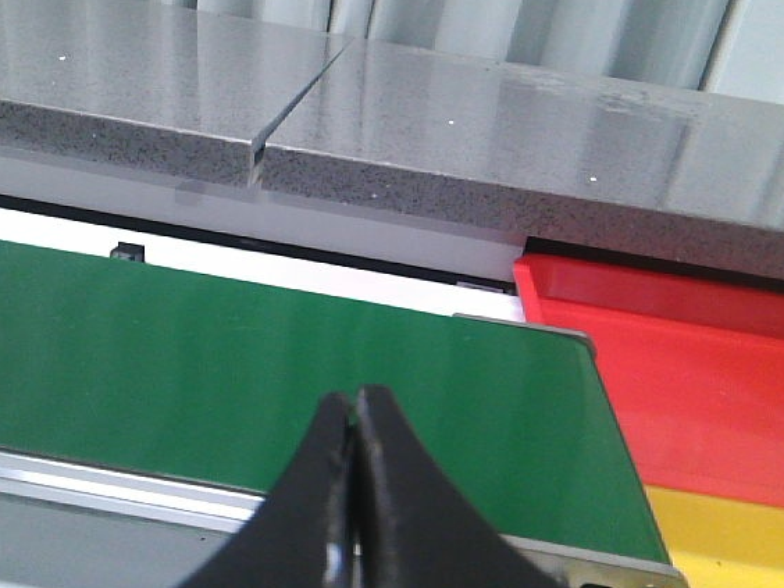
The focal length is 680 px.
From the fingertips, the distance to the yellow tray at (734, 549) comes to 29.3 cm.
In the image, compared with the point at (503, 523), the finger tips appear higher.
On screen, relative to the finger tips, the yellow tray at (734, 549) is lower.
